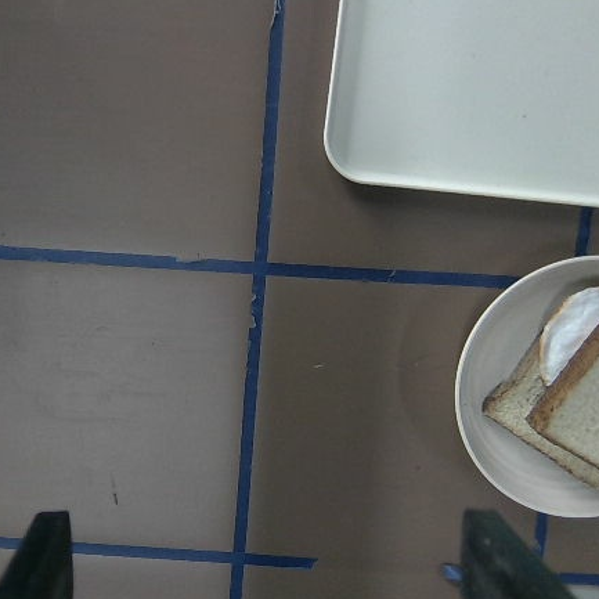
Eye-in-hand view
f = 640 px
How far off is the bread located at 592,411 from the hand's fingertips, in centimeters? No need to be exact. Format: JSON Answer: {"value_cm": 39}
